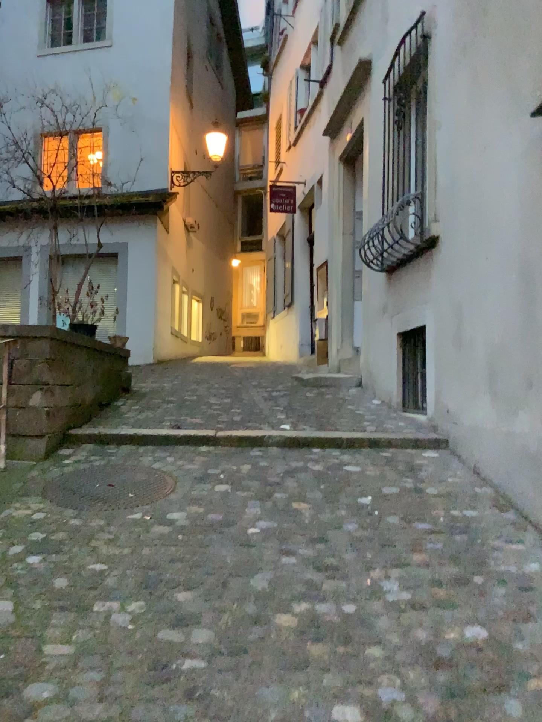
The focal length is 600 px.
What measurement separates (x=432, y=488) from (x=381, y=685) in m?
1.85

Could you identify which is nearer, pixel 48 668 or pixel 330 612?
pixel 48 668

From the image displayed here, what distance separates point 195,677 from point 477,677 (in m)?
0.91

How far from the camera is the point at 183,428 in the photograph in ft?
14.9

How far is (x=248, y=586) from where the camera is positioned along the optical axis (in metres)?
2.42

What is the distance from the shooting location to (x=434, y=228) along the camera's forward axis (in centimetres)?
471

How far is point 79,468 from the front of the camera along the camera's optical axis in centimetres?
367

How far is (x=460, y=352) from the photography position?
13.6 feet

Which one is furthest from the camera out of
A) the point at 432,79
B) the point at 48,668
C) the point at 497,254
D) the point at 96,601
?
the point at 432,79

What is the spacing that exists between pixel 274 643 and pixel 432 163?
12.7 feet

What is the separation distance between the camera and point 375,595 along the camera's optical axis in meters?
2.41

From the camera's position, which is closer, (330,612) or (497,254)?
(330,612)

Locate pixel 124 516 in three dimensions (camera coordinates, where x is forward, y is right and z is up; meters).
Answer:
(3.01, -0.73, -0.82)

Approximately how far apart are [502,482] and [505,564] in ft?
2.39

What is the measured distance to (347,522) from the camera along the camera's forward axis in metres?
3.09

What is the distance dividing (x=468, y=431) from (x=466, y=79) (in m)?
2.36

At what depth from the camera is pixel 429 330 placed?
4957 millimetres

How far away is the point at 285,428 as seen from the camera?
4684mm

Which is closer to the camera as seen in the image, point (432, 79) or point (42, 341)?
point (42, 341)

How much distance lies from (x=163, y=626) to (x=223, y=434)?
7.88ft

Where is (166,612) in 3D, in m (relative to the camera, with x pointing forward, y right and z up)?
(2.19, -0.38, -0.95)

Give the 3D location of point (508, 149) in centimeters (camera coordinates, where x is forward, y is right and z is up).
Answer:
(335, 133, 114)

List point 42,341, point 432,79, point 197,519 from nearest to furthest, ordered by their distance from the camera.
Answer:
point 197,519 < point 42,341 < point 432,79
